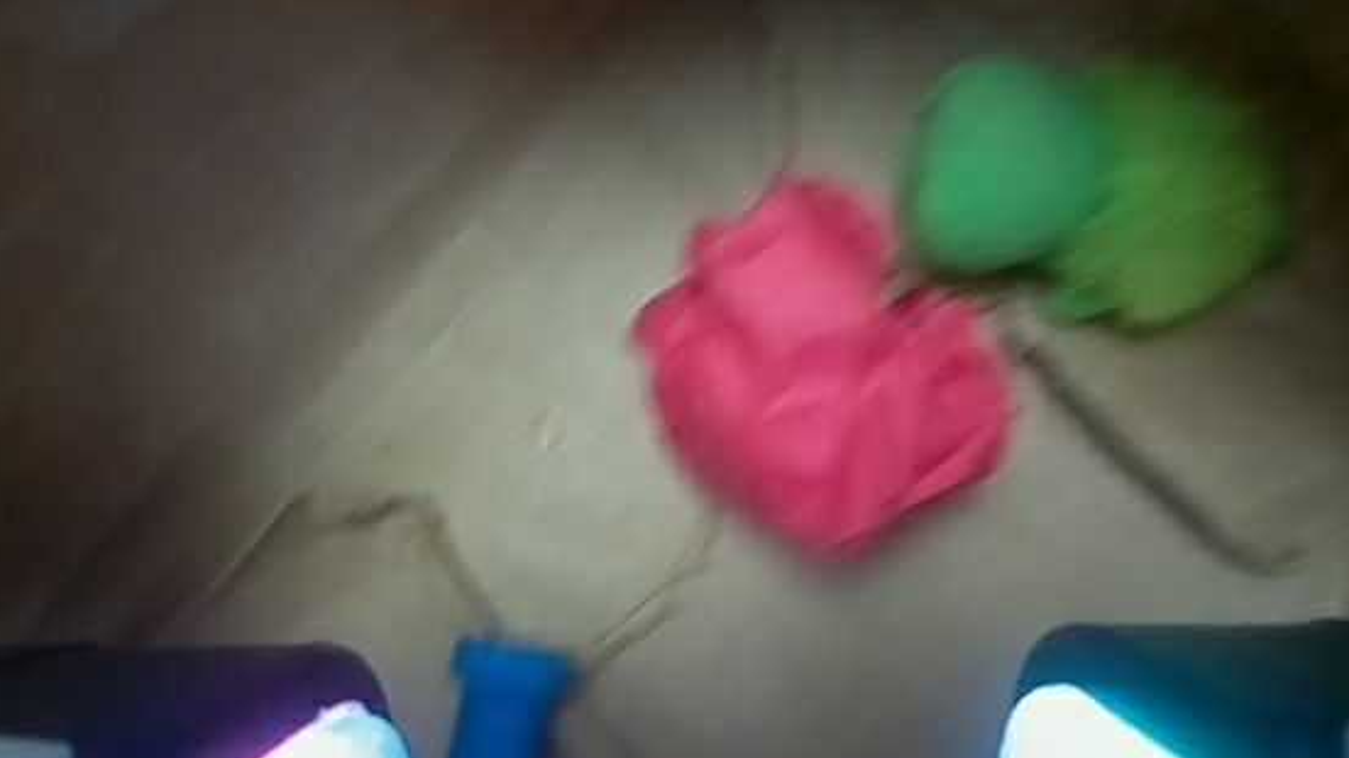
Quick one: is the green fuzzy toy located at 1008,160 under 0.02m wide? True or false?
false

At what distance from the camera does the green fuzzy toy located at 1008,160 appear in m? Tell me briefly.
Maybe 0.13m.

